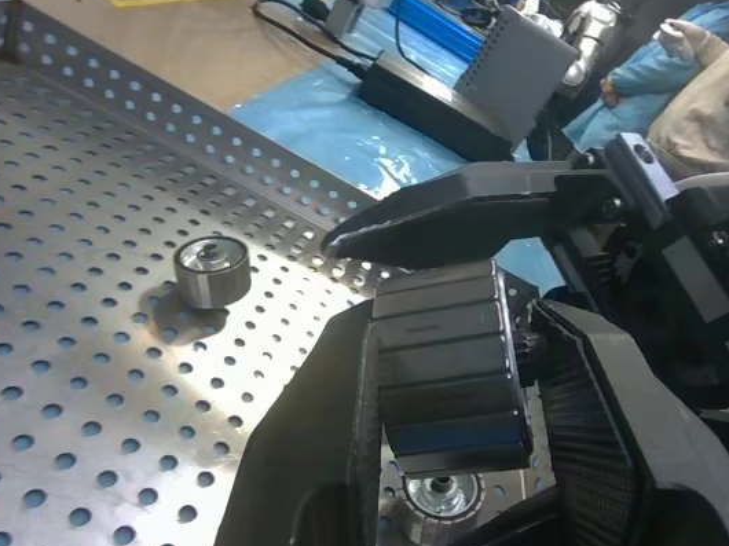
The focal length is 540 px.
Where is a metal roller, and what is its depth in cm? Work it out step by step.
Pixel: (212, 267)
Endpoints: (176, 277), (249, 267)
Apparent size = sqrt((249 - 176)^2 + (277 - 267)^2) = 74 px
Physical size ≈ 3.4 cm
Depth = focal length * physical size / apparent size = 540 * 3.4 / 74 = 24.8 cm
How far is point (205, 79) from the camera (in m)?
0.478
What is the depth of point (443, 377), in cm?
9.2
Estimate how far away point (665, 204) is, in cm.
12.6
